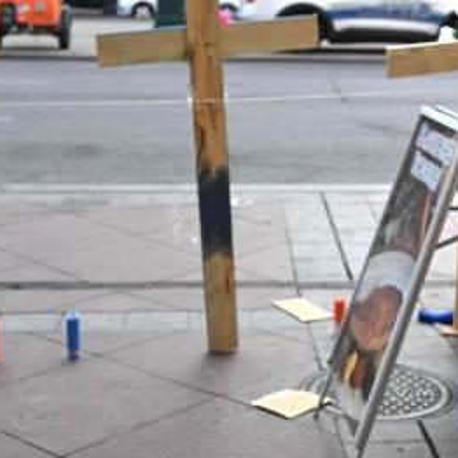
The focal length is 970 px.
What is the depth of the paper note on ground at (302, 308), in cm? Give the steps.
Edge pixels: (272, 302), (331, 319)
Physical span ≈ 32.5 cm
Span in pixels = √((331 - 272)² + (319 - 302)²) = 61 px
Depth = focal length × physical span / span in pixels = 970 × 32.5 / 61 = 516.8 cm
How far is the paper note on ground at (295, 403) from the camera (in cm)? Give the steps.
Edge pixels: (250, 402), (330, 402)
Physical span ≈ 32.8 cm
Span in pixels = 330 - 250 = 80 px
Depth = focal length × physical span / span in pixels = 970 × 32.8 / 80 = 397.7 cm
